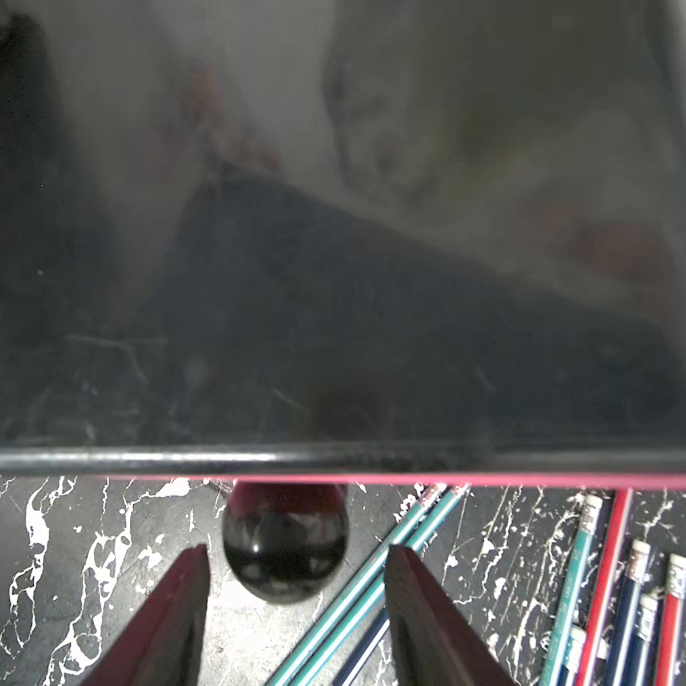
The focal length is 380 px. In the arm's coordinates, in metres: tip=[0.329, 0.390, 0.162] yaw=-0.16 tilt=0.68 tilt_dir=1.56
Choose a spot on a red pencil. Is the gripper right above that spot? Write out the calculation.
Red pencil: at (621, 506)
Where the gripper would land: (300, 567)
Gap right in the image ≈ 0.165 m
Gap up in the image ≈ -0.004 m
Image right, in the arm's axes = (cos(yaw), sin(yaw)) = (cos(-0.16), sin(-0.16)) = (0.987, -0.159)
Image up, in the arm's axes = (-sin(yaw), cos(yaw)) = (0.159, 0.987)
Move = gap right × image right + gap up × image up = 0.165 × (0.987, -0.159) + (-0.004) × (0.159, 0.987) = (0.162, -0.030) m
Goal = tip + move = (0.329, 0.390) + (0.162, -0.030) = (0.491, 0.360) m
Distance to move = √(0.162² + (-0.030)²) = 0.165 m
Lined up (within 0.02 m)? 0.165 ≥ 0.02, so no
